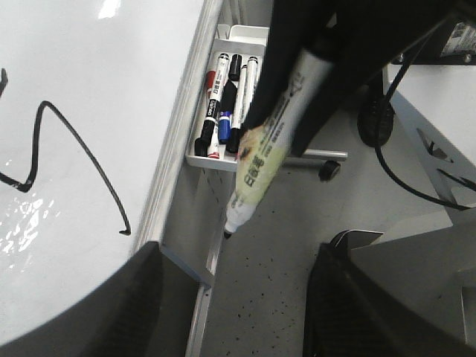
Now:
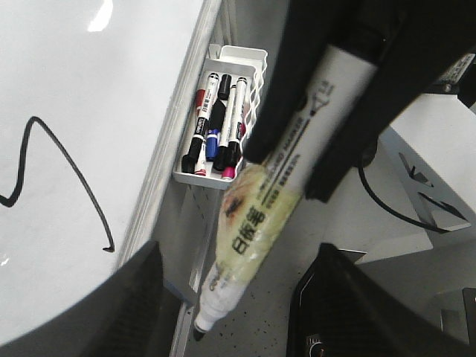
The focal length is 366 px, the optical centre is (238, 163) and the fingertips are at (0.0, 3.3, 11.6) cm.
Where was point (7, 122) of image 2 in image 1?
[19, 106]
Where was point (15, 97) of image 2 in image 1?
[26, 82]
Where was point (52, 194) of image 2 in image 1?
[66, 178]
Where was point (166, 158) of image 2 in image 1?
[179, 140]
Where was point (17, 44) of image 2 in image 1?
[26, 30]
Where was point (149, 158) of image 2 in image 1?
[161, 140]
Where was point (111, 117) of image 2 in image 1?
[121, 100]
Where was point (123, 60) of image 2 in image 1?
[132, 44]
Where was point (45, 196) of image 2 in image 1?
[60, 181]
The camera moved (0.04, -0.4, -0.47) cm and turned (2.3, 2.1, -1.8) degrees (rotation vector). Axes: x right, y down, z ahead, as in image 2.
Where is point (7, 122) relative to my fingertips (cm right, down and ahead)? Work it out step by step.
Match in image 1: (19, 106)
Lens distortion: small
Corrected for the turn = (19, 106) rotated by (-2.3, -2.1, 1.8) degrees = (3, 113)
Disparity in y = 113 - 122 = -9 px, too small to triangulate
Estimated depth ≈ 23.3 cm
Right of the camera ≈ -14.5 cm
Down from the camera ≈ -2.6 cm
Offset = (right, down, depth) - fingertips = (-14.5, -2.6, 23.3) - (0.0, 3.3, 11.6) = (-14.5, -5.9, 11.7) cm
If I closed now, would that point be between the fingertips? no
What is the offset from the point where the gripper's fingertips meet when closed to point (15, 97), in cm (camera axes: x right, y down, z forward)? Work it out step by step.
Match in image 1: (26, 82)
Lens distortion: small
Corrected for the turn = (26, 82) rotated by (-2.3, -2.1, 1.8) degrees = (12, 89)
Disparity in y = 89 - 97 = -8 px, too small to triangulate
Estimated depth ≈ 24.0 cm
Right of the camera ≈ -14.4 cm
Down from the camera ≈ -4.3 cm
Offset = (right, down, depth) - fingertips = (-14.4, -4.3, 24.0) - (0.0, 3.3, 11.6) = (-14.4, -7.6, 12.4) cm
If I closed now, would that point be between the fingertips? no
